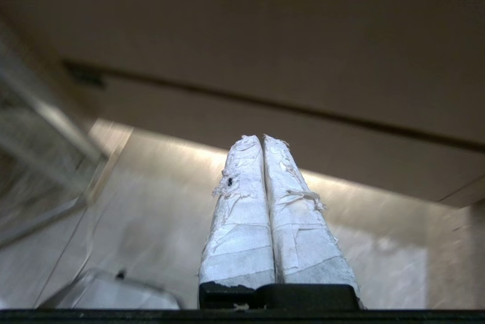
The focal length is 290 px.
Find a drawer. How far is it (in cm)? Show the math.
Position in the image: (306, 148)
Opposite edges: (100, 101), (472, 180)
Apparent size = √((472 - 100)² + (180 - 101)²) = 380 px
Real size ≈ 97.0 cm
Depth = focal length · real size / apparent size = 290 · 97.0 / 380 = 74.0 cm
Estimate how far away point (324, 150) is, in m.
0.707
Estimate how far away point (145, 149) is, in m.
1.162
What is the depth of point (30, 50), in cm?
69.8
